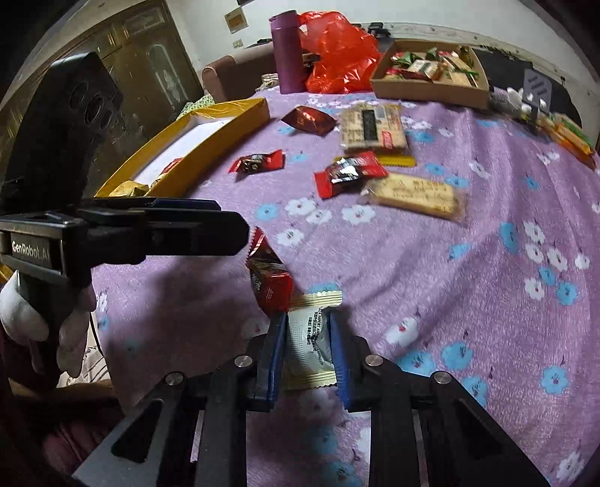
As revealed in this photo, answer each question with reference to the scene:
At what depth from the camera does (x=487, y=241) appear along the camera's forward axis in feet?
0.435

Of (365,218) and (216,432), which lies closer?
(216,432)

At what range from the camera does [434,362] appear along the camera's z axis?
10.2 cm

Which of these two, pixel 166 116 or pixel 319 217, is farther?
pixel 166 116

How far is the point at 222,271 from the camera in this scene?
17.1cm

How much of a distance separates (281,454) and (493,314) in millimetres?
148

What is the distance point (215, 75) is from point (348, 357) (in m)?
1.534

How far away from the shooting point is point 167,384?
6.0cm

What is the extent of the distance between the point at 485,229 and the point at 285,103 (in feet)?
1.371

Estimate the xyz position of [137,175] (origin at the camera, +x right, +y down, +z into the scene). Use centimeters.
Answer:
(-34.2, -16.7, 35.3)

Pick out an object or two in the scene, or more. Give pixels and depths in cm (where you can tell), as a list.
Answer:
- red plastic bag [338,56]
- white sachet [309,337]: 11.1 cm
- purple bottle [287,56]

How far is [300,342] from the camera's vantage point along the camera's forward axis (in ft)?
0.366

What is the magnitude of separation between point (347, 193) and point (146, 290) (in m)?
0.204

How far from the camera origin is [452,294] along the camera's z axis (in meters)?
0.121

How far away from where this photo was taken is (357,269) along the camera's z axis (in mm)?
148

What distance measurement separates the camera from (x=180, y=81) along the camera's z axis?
212.3 centimetres

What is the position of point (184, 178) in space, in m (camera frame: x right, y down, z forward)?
(-0.155, -0.101, 0.251)

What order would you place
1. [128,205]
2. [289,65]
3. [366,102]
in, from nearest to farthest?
1. [128,205]
2. [366,102]
3. [289,65]
